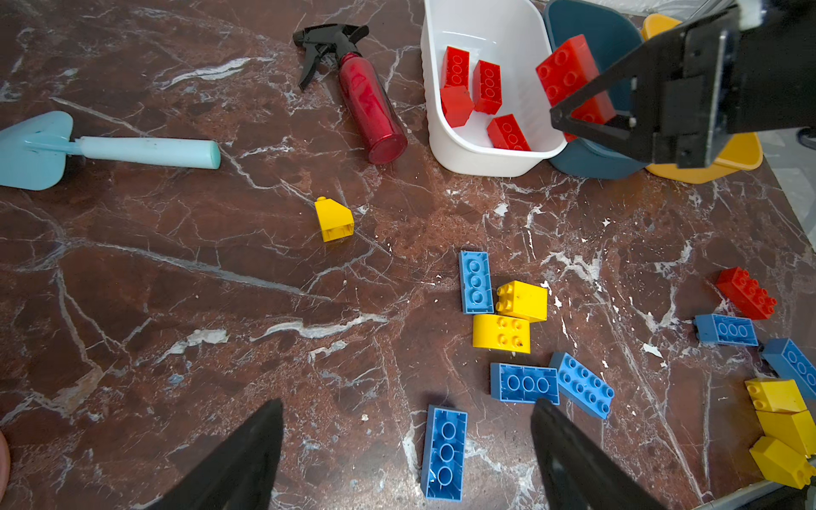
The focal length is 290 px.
narrower than 2 centimetres, the small sloped yellow lego seen at (335, 218)? Write 1 for yes and 0 for no.
Answer: 0
i need the depth for the blue brick seen at (446, 431)
Give it in cm. Use a full sentence.
Answer: The blue brick seen at (446, 431) lies at roughly 25.9 centimetres from the camera.
Estimate the camera's range to the blue lego seen at (519, 385). Give it in cm. Use a full sentence.
Answer: The range from the camera to the blue lego seen at (519, 385) is 28.1 centimetres.
I'd like to know the distance between the blue lego seen at (519, 385) and the pale blue toy shovel seen at (168, 153). Give it in cm. Use a full sentence.
Answer: Measured point to point, the blue lego seen at (519, 385) and the pale blue toy shovel seen at (168, 153) are 39.5 centimetres apart.
